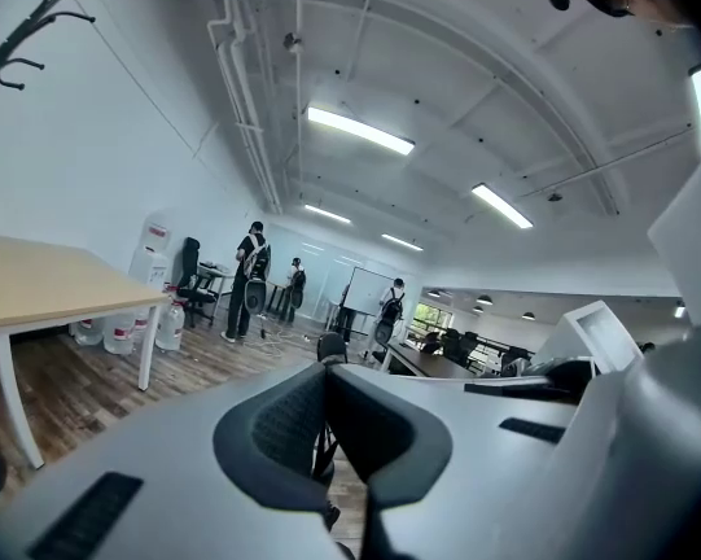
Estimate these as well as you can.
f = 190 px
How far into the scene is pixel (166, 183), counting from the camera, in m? 1.55
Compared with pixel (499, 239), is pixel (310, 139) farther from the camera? No.
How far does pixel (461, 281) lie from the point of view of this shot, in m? 4.96
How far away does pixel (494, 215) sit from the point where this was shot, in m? 4.03
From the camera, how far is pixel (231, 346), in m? 2.35
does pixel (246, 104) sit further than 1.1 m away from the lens Yes.
